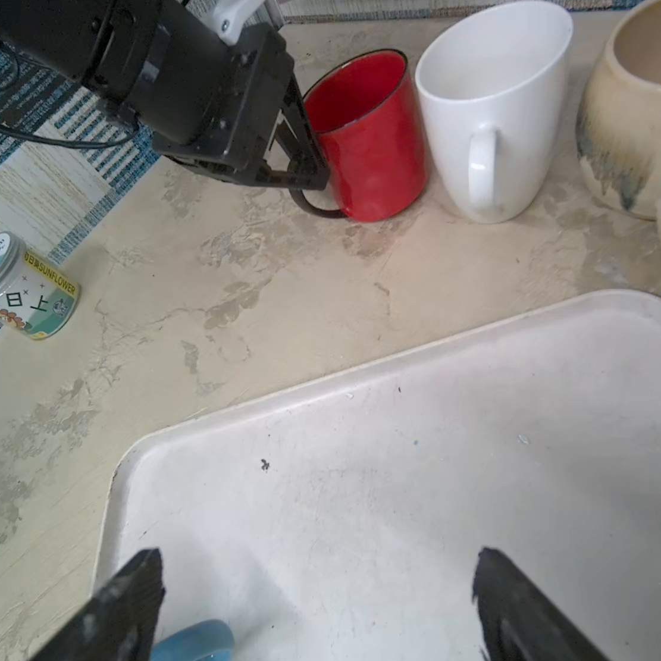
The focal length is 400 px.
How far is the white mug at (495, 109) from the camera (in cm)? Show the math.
Real size ≈ 7.9 cm
Opposite edges: (419, 101), (559, 117)
Size in pixels = sqrt((559 - 419)^2 + (117 - 101)^2) = 141 px
Distance from the camera = focal length * real size / size in pixels = 400 * 7.9 / 141 = 22.4 cm
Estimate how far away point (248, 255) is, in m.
0.391
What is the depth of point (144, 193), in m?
0.542
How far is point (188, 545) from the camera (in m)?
0.270
